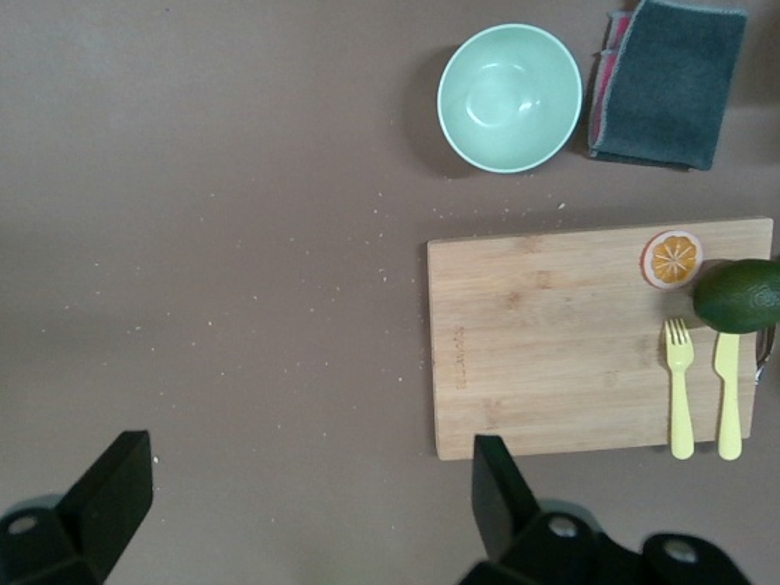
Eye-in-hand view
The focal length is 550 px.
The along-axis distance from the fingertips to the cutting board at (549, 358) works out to 372mm.
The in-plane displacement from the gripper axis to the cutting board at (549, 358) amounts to 211mm right and 94mm down.
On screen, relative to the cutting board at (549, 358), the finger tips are lower.
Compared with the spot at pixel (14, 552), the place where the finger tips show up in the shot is higher.
